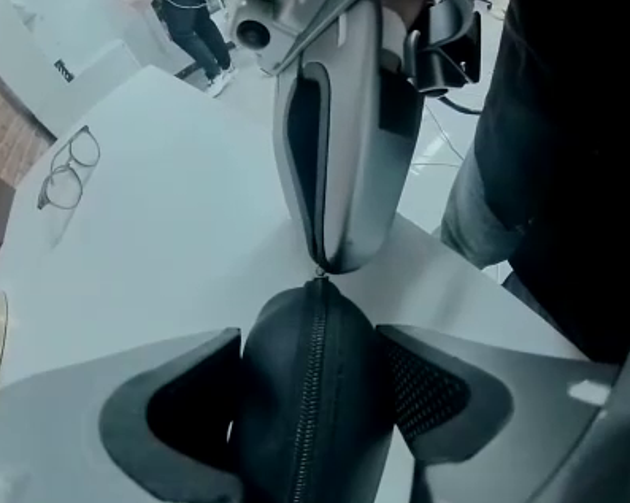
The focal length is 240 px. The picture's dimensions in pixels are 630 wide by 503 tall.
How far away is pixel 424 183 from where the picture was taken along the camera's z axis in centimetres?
104.4

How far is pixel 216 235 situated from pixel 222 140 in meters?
0.114

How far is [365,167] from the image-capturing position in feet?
0.248

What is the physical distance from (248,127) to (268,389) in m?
0.236

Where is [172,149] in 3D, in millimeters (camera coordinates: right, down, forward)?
(-166, -113, 233)

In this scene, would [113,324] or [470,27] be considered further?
[113,324]

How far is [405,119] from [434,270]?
10.2cm

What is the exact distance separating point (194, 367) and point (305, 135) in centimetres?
11.3

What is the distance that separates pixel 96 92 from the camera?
786 millimetres

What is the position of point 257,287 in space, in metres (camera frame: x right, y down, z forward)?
(-0.038, 0.025, 0.159)

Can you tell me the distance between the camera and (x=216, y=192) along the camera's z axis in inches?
7.72

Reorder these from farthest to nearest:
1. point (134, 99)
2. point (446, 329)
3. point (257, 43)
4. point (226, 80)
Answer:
point (226, 80) → point (134, 99) → point (446, 329) → point (257, 43)

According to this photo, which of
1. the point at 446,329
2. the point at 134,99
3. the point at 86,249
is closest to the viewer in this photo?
the point at 446,329

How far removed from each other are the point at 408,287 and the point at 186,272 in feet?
0.519

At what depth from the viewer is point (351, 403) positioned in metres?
0.075

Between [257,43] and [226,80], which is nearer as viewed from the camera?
[257,43]

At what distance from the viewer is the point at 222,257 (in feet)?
0.563

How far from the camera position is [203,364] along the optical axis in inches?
2.99

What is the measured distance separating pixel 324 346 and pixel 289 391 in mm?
20

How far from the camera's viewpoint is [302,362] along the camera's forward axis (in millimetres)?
82

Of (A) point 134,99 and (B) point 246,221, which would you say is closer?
(B) point 246,221

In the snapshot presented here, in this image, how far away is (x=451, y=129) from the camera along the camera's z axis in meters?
1.118

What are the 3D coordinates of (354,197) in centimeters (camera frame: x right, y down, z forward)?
(1.4, -1.8, 8.0)
